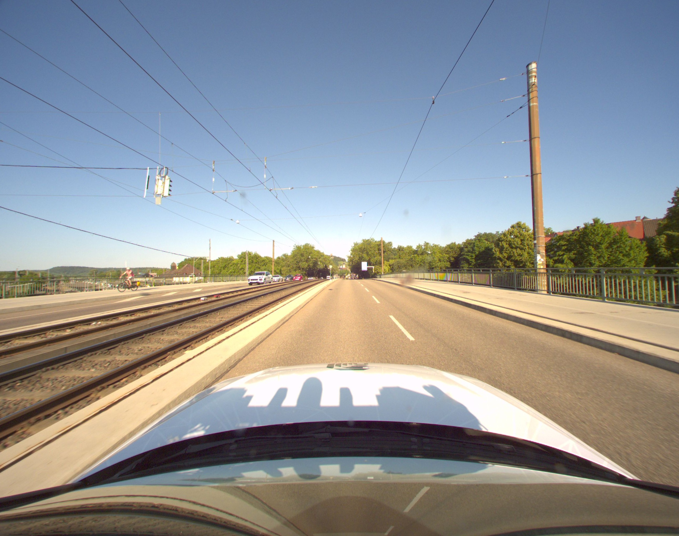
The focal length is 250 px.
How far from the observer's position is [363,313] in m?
8.58

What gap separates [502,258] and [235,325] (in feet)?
184

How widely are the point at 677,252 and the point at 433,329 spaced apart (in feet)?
165

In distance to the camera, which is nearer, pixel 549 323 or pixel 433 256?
pixel 549 323

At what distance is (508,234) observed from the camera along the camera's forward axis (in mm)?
51265

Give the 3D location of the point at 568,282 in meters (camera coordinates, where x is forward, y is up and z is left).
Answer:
(10.71, -0.66, -9.43)

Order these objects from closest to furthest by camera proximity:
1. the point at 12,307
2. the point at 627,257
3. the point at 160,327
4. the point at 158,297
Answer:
the point at 160,327 < the point at 12,307 < the point at 158,297 < the point at 627,257

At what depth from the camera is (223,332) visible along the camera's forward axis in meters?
6.26

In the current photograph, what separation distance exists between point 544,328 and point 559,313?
4.99ft

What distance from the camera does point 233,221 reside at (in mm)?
29985

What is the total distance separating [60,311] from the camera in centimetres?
1191

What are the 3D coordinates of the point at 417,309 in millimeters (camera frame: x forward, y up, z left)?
(9153, -1540, -2642)

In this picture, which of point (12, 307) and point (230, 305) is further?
point (12, 307)

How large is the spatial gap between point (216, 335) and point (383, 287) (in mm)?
15297

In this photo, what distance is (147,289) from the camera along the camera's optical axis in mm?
22931

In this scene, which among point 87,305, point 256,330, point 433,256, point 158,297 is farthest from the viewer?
point 433,256

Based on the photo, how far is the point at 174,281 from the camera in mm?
29925

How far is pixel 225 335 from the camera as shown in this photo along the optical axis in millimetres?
5296

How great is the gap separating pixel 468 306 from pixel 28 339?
12.9 metres

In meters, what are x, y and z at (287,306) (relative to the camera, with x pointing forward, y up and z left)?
(9.16, -1.43, 2.04)

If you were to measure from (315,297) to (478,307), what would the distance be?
7.63 metres

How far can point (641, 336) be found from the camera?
4688mm
